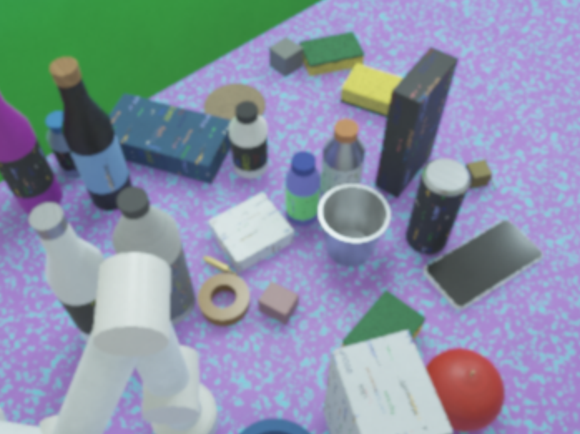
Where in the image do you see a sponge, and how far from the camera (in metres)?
(331,54), 0.968 metres

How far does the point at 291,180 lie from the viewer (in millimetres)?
752

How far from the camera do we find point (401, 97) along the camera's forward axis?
0.704 m

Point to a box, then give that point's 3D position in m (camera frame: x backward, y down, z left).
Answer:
[172,138], at (-0.849, -0.110, 0.165)

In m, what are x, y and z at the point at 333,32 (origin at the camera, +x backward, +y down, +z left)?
(-1.040, -0.313, -0.073)

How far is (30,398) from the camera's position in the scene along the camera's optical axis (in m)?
0.683

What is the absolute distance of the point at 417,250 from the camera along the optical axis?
0.784m

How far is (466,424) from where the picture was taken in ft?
2.040

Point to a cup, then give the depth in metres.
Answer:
(353, 221), 0.799 metres

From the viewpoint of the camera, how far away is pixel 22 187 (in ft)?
2.530

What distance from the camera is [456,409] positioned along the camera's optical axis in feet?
2.023

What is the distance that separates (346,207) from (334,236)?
7.6 cm

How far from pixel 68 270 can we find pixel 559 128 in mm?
710

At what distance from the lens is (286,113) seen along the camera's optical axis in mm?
932

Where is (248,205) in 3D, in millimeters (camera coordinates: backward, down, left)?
(-802, -16, 54)
